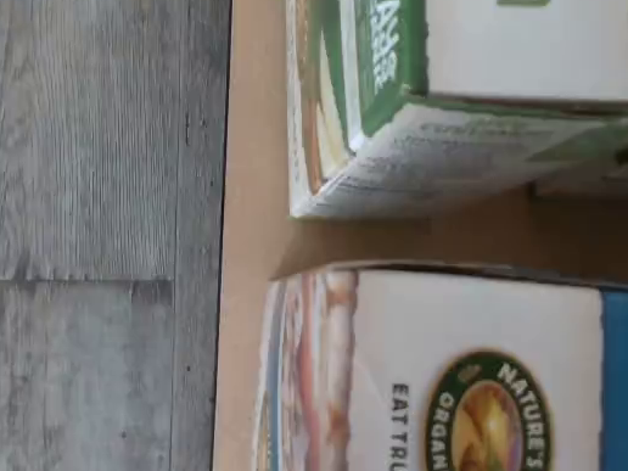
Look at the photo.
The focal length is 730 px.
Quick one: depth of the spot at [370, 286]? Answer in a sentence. Relative to the camera, the spot at [370, 286] sits at a depth of 5 inches.
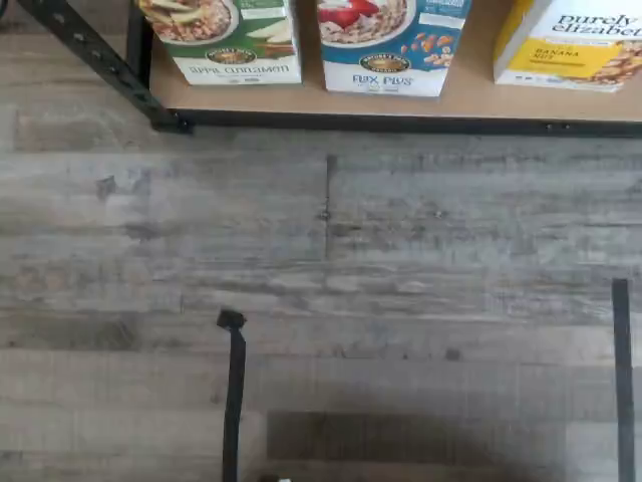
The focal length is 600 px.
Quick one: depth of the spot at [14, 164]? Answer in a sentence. Relative to the camera, the spot at [14, 164] sits at a depth of 30 inches.
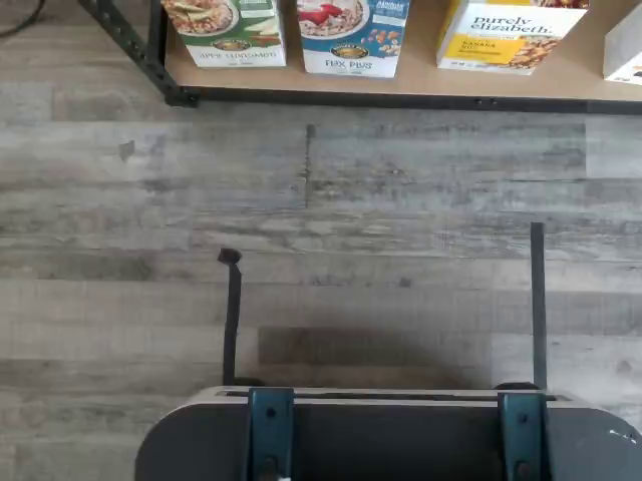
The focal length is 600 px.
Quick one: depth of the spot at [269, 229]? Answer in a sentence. Relative to the camera, the spot at [269, 229] sits at a depth of 36 inches.
